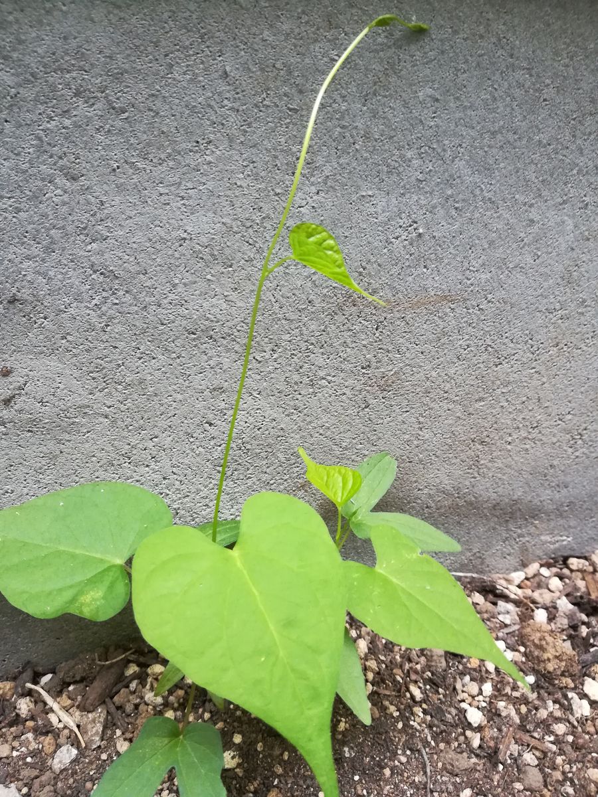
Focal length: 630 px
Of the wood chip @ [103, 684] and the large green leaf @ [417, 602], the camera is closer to the large green leaf.
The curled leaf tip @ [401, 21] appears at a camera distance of 0.194 meters.
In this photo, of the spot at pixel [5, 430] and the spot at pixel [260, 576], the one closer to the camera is the spot at pixel [260, 576].
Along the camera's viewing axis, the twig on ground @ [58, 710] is 0.234 meters out.
